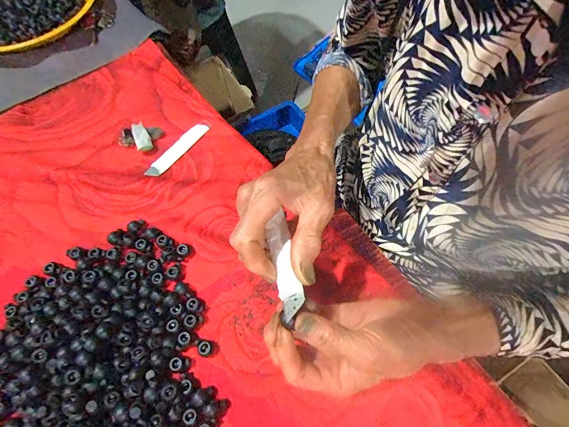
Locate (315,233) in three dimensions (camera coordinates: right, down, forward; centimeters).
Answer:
(2.3, 1.5, 23.6)

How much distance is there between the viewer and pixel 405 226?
0.333 metres

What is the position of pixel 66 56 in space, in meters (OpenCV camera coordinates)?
(-0.359, -0.259, 0.515)

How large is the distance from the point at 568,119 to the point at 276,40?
1.778 metres

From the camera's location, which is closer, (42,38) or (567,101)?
(567,101)

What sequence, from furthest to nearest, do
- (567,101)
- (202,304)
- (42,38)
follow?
(42,38) → (202,304) → (567,101)

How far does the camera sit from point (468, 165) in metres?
0.242

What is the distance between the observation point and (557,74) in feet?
0.536

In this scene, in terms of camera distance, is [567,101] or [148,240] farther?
[148,240]

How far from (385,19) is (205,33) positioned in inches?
25.80

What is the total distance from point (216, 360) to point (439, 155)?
0.274 metres

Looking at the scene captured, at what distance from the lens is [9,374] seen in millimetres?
271

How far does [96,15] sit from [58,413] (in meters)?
0.590

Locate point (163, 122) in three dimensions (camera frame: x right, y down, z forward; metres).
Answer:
(-0.165, -0.124, 0.429)

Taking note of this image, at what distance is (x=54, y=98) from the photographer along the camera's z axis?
460mm

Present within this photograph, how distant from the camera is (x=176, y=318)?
0.311 m

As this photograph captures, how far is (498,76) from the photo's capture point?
0.186m

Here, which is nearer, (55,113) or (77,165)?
(77,165)

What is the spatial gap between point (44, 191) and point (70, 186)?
30 millimetres

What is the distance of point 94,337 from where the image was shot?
281 millimetres

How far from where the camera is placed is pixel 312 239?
23.5 cm

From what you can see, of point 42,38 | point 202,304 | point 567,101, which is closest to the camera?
point 567,101

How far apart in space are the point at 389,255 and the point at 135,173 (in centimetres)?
33.0
